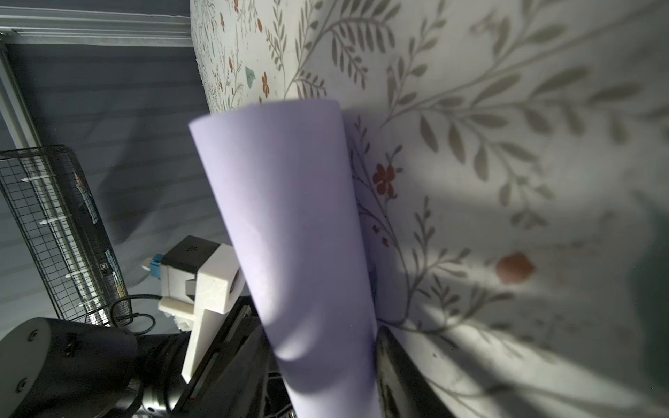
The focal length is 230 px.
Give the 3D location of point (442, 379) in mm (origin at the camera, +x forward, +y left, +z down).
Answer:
(93, -47, 65)

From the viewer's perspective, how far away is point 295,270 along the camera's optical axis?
0.071m

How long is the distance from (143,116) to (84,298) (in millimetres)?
425

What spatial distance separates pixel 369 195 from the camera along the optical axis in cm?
10.6

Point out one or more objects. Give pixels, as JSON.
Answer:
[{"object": "curled paper", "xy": [290, 216]}]

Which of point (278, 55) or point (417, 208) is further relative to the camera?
point (278, 55)

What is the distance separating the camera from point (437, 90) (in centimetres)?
6.7

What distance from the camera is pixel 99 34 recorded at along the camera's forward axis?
529mm

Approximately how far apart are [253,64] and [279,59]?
67 millimetres

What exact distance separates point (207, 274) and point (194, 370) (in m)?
0.078

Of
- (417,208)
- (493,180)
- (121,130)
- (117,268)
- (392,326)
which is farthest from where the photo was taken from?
(121,130)

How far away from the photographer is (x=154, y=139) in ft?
2.021

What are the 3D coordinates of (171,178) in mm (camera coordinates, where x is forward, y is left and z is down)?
(645, 421, -69)

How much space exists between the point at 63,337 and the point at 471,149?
22.9 centimetres

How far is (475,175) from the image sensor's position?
64mm

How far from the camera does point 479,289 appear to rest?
2.78 inches

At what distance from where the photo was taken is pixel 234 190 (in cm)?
6.7

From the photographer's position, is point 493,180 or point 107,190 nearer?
point 493,180
